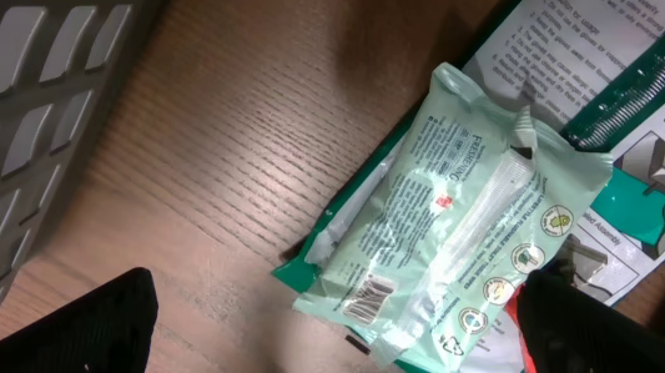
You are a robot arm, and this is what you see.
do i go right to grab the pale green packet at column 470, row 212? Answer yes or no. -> Yes.
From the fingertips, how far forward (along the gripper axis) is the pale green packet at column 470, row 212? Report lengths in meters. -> 0.065
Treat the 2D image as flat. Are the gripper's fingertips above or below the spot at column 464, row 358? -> Above.
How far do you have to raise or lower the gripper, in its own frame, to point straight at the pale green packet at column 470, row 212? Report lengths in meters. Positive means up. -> -0.023
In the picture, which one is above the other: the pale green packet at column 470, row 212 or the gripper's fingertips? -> The pale green packet at column 470, row 212.
